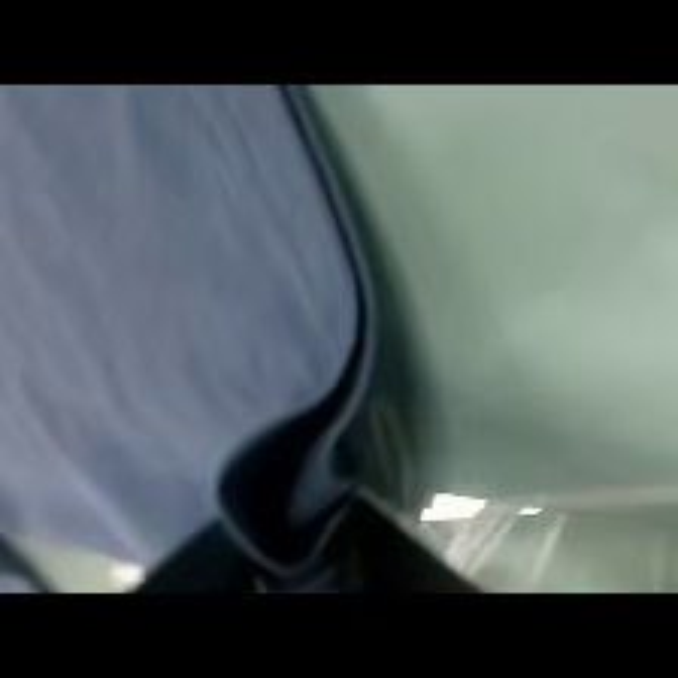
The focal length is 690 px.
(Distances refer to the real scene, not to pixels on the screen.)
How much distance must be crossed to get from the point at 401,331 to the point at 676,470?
0.056 metres

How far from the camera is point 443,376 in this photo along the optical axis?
0.144 m

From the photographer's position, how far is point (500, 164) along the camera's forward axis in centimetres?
11.1

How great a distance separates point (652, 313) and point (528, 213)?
0.025 metres

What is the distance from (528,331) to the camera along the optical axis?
0.124 metres

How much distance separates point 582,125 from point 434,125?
24 millimetres

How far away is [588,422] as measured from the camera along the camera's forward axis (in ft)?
0.411

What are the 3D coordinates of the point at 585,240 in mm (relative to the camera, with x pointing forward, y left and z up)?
(109, -46, 21)

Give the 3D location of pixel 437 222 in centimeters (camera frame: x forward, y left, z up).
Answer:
(12.3, -2.5, 2.7)

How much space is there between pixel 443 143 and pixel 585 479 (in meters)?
0.069

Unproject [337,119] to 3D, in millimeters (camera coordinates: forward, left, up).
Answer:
(125, -8, 46)

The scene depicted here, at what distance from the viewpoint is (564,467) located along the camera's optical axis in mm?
135

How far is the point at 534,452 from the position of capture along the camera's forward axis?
0.451 ft

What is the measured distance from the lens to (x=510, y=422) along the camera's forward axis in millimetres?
138

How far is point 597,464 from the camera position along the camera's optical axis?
0.129 metres

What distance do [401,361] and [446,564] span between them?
0.044 meters

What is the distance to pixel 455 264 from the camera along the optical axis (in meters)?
0.126

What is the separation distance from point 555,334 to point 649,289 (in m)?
0.018
